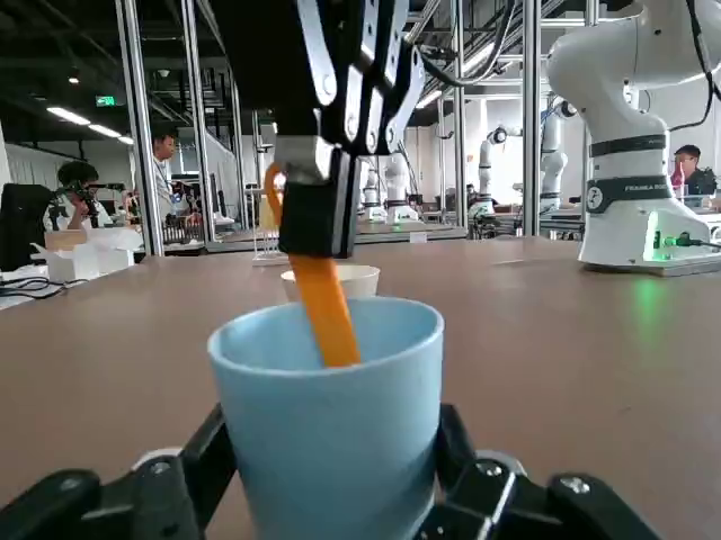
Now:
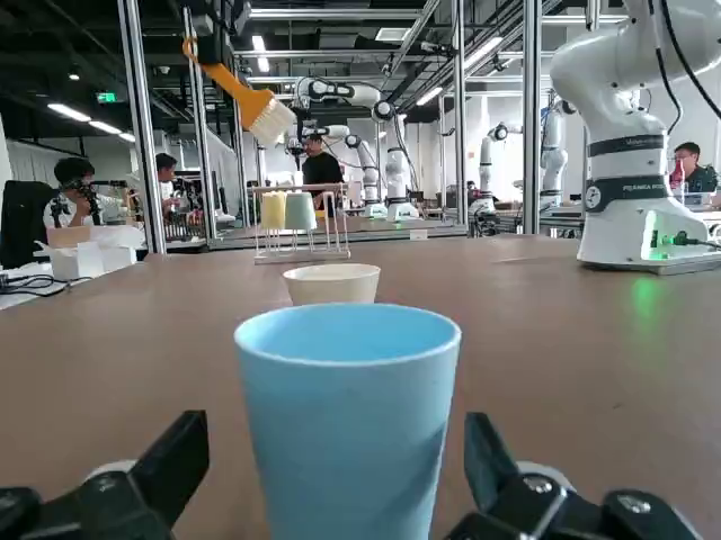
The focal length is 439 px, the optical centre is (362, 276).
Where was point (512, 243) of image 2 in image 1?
[511, 245]
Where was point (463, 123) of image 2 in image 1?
[462, 126]
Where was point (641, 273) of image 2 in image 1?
[643, 275]
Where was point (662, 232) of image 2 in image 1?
[665, 233]
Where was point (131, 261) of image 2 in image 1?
[128, 264]
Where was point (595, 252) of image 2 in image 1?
[596, 253]
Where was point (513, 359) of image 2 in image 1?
[516, 361]
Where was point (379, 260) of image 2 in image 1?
[378, 262]
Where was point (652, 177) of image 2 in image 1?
[655, 177]
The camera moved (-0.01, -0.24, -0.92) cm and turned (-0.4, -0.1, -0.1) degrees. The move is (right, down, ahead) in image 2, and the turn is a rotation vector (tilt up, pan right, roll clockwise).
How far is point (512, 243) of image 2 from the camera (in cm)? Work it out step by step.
Same point in image 1: (511, 245)
Lens distortion: small
Corrected for the turn = (511, 245) rotated by (0.4, 0.1, 0.1) degrees = (512, 242)
Shift in y = 242 - 243 = -1 px, too small to triangulate
Depth by eye ≈ 115.1 cm
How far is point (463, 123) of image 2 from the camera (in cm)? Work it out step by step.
Same point in image 1: (462, 126)
Lens distortion: small
Corrected for the turn = (462, 126) rotated by (0.4, 0.1, 0.1) degrees = (463, 123)
Shift in x = 463 - 463 = 0 px, too small to triangulate
Depth by eye ≈ 220.4 cm
